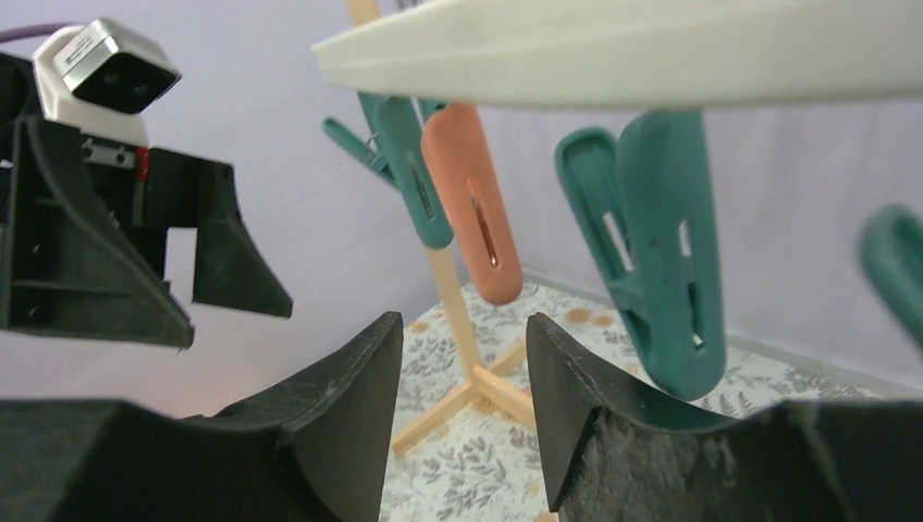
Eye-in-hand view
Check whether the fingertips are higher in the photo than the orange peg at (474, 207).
no
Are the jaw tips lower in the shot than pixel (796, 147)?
yes
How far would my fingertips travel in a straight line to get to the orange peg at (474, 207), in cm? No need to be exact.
4
